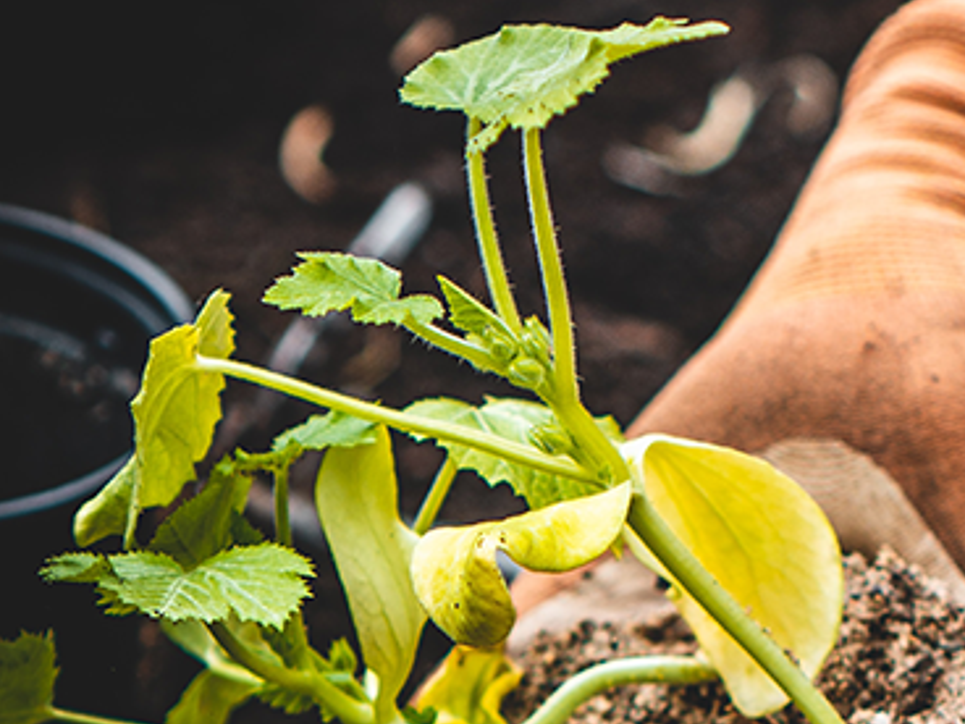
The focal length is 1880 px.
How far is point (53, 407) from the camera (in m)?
0.452
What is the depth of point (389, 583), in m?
0.363
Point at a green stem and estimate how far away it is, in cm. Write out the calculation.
Position in the image: (392, 415)
Edges: (197, 358), (580, 478)
Size in pixels = √((580 − 197)² + (478 − 358)²) = 401 px
Physical size ≈ 7.2 cm
Depth = focal length × physical size / size in pixels = 1880 × 7.2 / 401 = 33.8 cm
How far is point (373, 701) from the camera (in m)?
0.371
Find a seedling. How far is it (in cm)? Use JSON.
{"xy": [413, 562], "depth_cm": 33.7}
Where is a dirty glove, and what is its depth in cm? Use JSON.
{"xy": [963, 292], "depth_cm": 45.1}
